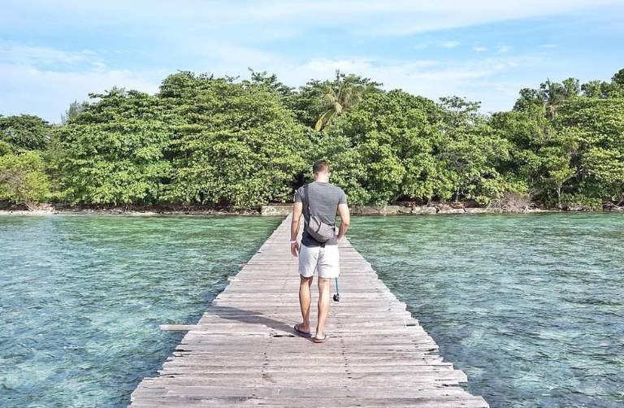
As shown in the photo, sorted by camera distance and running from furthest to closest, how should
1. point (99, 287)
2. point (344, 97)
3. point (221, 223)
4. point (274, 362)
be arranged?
point (344, 97) > point (221, 223) > point (99, 287) > point (274, 362)

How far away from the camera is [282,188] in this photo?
35062 mm

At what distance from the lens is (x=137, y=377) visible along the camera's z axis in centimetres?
610

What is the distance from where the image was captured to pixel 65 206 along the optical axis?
130 feet

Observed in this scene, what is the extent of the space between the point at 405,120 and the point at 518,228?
13.3m

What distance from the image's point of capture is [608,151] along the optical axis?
35938 millimetres

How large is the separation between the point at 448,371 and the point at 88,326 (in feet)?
20.1

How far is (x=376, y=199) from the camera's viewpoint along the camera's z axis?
3519 cm

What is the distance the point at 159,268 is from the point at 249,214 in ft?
70.3

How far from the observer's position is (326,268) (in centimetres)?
541

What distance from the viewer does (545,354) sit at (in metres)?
6.78

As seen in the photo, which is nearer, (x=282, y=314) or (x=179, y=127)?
(x=282, y=314)

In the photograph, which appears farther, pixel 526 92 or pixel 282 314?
pixel 526 92

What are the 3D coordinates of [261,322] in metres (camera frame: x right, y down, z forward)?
(-0.63, 1.47, 6.30)

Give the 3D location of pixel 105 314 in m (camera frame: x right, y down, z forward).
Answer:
(-3.67, 1.95, 9.01)

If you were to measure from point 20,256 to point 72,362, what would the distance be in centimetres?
1154

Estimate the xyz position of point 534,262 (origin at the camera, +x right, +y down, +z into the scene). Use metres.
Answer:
(6.32, 1.65, 14.42)

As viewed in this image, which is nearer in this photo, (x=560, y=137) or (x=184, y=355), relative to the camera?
(x=184, y=355)

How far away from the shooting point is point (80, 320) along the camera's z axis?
339 inches

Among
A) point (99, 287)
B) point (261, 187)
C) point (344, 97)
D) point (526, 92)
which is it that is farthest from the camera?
point (526, 92)

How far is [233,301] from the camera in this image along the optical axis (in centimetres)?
755

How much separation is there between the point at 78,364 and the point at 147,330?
1.53 metres

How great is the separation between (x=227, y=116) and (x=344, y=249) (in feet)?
75.7
